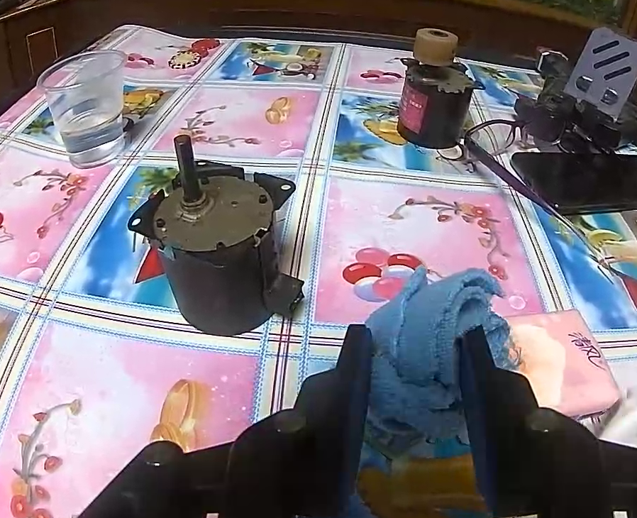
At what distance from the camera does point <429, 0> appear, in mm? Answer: 1014 mm
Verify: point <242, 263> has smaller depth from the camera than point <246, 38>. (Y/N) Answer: Y
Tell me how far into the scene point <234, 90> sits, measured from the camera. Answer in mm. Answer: 417 mm
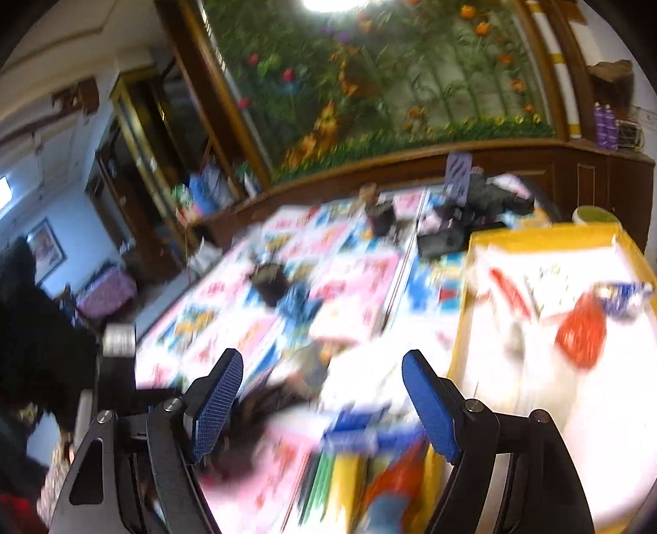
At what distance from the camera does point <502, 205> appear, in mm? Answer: 376 mm
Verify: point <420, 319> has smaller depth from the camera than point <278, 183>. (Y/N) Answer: Y
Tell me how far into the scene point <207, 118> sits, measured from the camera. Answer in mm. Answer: 1463 mm
